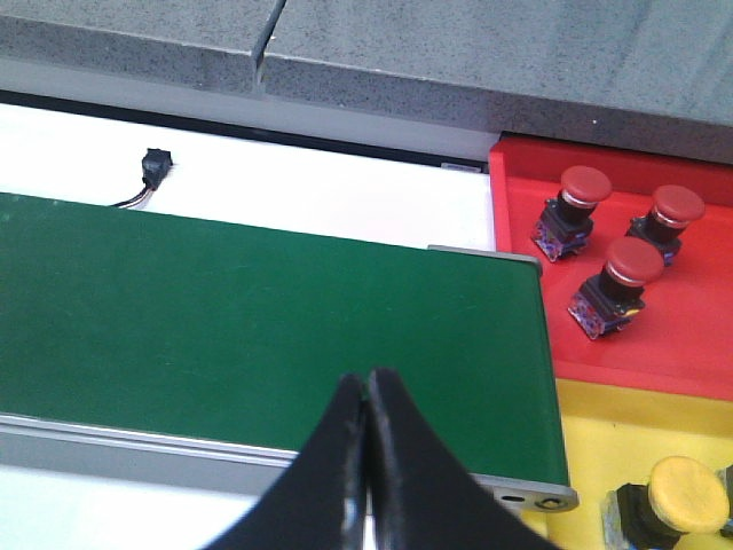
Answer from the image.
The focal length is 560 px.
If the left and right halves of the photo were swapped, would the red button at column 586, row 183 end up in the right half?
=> no
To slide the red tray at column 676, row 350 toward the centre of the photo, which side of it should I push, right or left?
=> right
